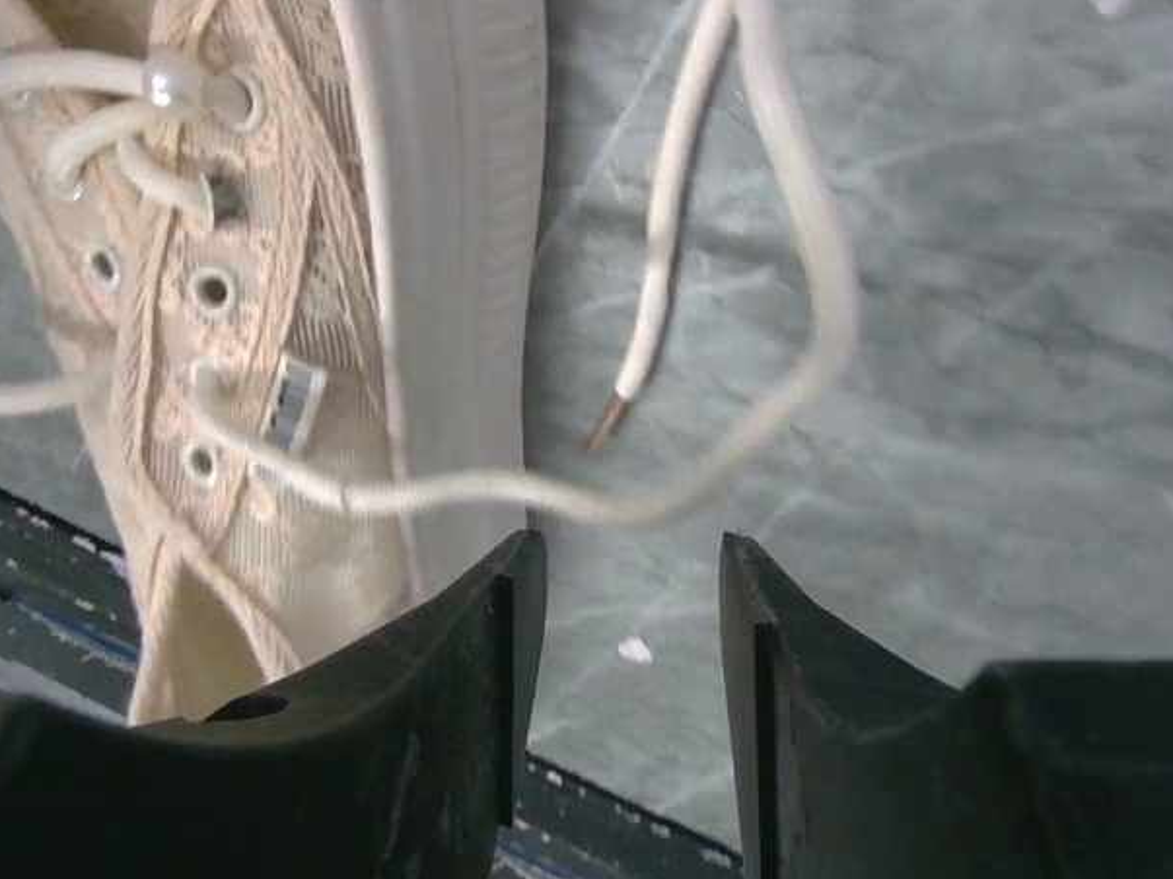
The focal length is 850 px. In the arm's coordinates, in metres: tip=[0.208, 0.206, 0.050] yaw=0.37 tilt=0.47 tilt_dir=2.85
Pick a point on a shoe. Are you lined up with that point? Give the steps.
Shoe: pixel (273, 275)
Where the gripper would land: (716, 424)
Offset right in the picture ≈ -0.059 m
Offset up in the picture ≈ 0.045 m
Picture right, in the arm's axes = (cos(yaw), sin(yaw)) = (cos(0.37), sin(0.37)) = (0.932, 0.362)
Picture up, in the arm's axes = (-sin(yaw), cos(yaw)) = (-0.362, 0.932)
Move = offset right · picture right + offset up · picture up = -0.059 · (0.932, 0.362) + 0.045 · (-0.362, 0.932) = (-0.071, 0.021) m
Goal = tip + move = (0.208, 0.206) + (-0.071, 0.021) = (0.137, 0.227) m
Length of the move = √((-0.071)² + 0.021²) = 0.074 m
Lined up (within 0.02 m)? 0.074 ≥ 0.02, so no
